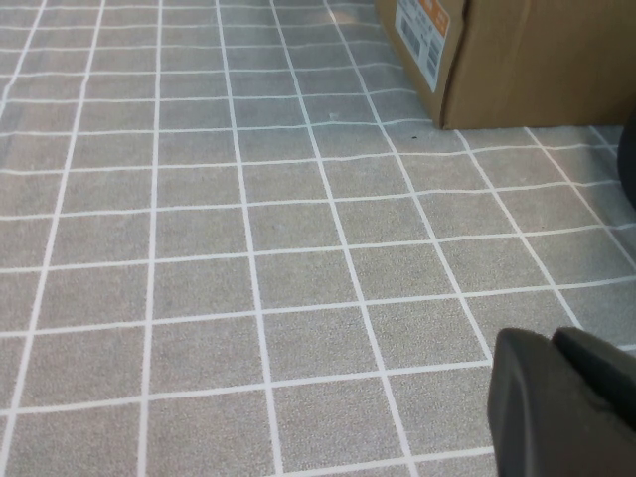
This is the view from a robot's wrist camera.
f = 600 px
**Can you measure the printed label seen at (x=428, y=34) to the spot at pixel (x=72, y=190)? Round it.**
10 inches

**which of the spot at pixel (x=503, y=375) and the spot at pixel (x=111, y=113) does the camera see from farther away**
the spot at pixel (x=111, y=113)

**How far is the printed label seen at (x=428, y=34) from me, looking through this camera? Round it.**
16 inches

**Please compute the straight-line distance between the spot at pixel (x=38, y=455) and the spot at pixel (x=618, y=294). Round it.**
10 inches

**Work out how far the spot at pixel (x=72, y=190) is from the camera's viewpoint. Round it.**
13 inches

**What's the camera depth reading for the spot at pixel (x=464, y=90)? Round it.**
15 inches

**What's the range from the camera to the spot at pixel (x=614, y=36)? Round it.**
15 inches

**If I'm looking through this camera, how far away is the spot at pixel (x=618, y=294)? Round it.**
12 inches

